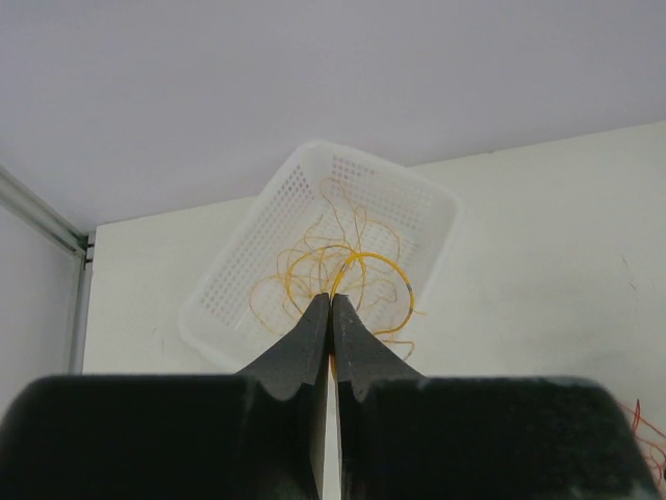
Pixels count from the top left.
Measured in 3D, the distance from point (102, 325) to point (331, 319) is 0.62m.
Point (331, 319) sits 0.12m from the camera.
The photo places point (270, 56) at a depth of 0.48m.
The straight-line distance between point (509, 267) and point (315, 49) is 0.41m.
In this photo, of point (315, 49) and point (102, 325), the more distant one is point (102, 325).
